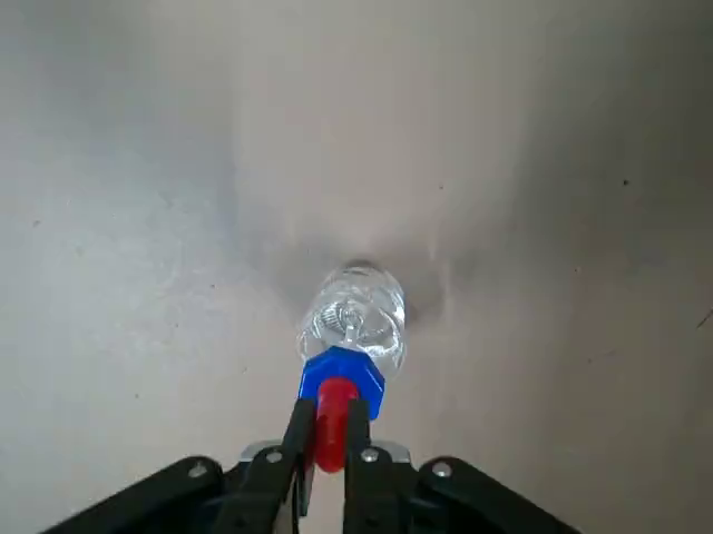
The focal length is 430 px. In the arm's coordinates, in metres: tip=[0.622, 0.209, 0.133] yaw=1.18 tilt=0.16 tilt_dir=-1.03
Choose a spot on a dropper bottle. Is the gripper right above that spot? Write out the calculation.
Dropper bottle: at (351, 324)
Going straight down, the gripper lands at: (334, 419)
Gap right in the picture ~ -0.001 m
Gap up in the picture ~ 0.013 m
Picture right, in the arm's axes = (cos(yaw), sin(yaw)) = (cos(1.18), sin(1.18)) = (0.381, 0.925)
Picture up, in the arm's axes = (-sin(yaw), cos(yaw)) = (-0.925, 0.381)
Move = gap right * picture right + gap up * picture up = -0.001 * (0.381, 0.925) + 0.013 * (-0.925, 0.381) = (-0.012, 0.004) m
Goal = tip + move = (0.622, 0.209) + (-0.012, 0.004) = (0.610, 0.213) m
Distance to move = sqrt((-0.012)**2 + 0.004**2) = 0.013 m
Lined up (within 0.02 m)? 0.013 < 0.02, so yes
